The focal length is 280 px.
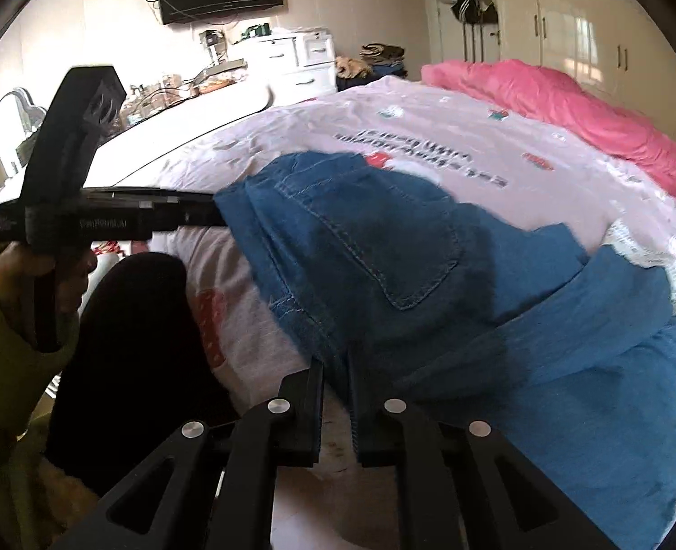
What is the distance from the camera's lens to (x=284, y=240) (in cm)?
14.0

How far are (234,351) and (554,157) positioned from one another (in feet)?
1.802

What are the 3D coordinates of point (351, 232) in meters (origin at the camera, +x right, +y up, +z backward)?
(0.007, 0.023, -0.147)

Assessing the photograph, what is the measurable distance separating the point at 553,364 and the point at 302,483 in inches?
5.84

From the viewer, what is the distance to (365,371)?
0.090 m

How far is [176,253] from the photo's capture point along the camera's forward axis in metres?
0.261

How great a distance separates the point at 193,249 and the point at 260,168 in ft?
0.507

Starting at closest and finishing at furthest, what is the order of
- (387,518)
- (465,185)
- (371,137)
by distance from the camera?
(387,518)
(465,185)
(371,137)

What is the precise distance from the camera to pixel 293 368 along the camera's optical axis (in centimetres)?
16.3

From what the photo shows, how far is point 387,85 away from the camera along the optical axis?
710 millimetres

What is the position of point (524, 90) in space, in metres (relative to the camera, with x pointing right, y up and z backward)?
(0.532, 0.531, -0.521)

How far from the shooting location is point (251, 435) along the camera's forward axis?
59 millimetres

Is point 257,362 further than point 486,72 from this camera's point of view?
No

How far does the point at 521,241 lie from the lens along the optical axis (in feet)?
0.498

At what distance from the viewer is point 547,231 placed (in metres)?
0.173

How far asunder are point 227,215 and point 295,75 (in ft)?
5.023

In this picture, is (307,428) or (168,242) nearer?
(307,428)
